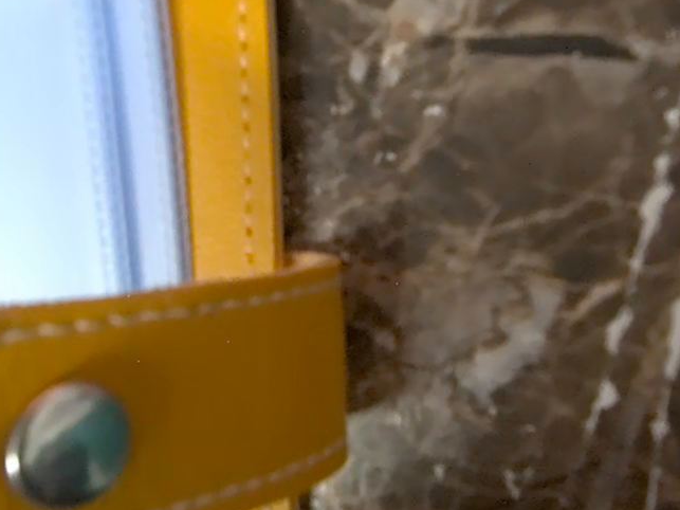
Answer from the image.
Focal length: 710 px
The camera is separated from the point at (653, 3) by 7.6 centimetres.
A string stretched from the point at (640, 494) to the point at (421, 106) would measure 4.8 centimetres.
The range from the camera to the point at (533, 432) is 8.6 centimetres.
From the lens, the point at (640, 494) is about 8.4 centimetres away.
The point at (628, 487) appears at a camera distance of 8.4 centimetres.
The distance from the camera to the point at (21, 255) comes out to 9.2 centimetres.
